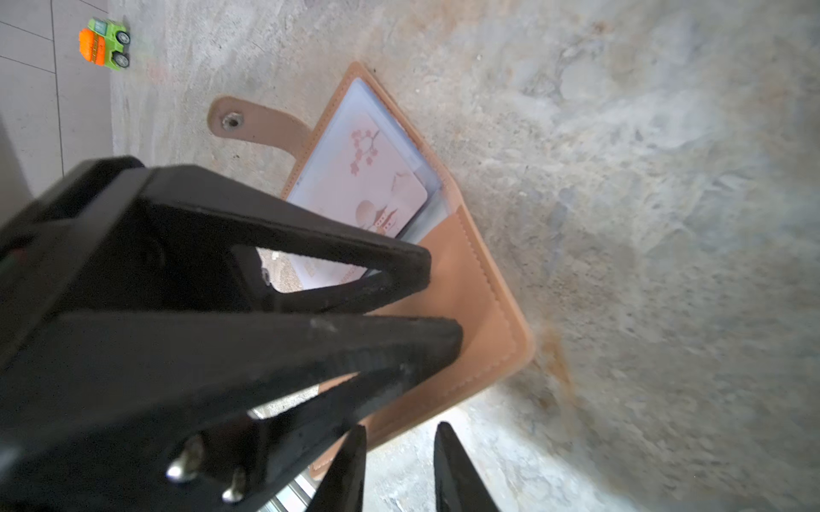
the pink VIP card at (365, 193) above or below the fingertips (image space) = above
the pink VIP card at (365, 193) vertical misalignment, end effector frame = 2.2in up
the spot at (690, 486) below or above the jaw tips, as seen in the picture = below
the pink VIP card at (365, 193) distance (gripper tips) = 4.2in
